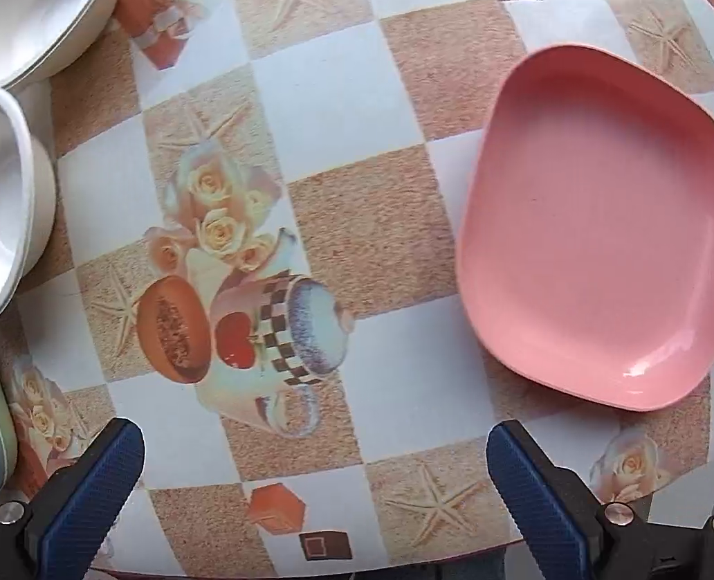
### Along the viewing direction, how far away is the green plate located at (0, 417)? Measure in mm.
About 206 mm from the camera.

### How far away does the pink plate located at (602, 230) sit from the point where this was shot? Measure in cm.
The depth is 17.4 cm.

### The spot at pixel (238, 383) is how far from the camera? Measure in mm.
The camera is 196 mm from the spot at pixel (238, 383).

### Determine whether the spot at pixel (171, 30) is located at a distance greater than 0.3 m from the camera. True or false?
False

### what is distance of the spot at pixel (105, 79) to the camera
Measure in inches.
That's 7.7 in.

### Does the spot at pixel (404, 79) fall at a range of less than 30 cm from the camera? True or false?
True

